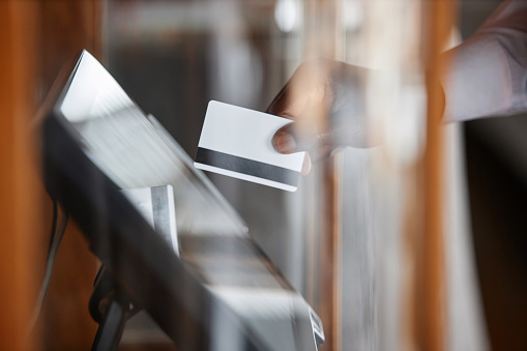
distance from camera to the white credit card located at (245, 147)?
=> 45.5 cm from the camera.
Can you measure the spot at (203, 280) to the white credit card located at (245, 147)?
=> About 11.2 cm, straight-line.
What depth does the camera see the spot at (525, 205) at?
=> Depth: 49.5 cm.
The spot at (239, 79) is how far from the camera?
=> Estimated at 44.9 cm.
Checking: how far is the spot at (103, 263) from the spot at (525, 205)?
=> Just about 36.7 cm.
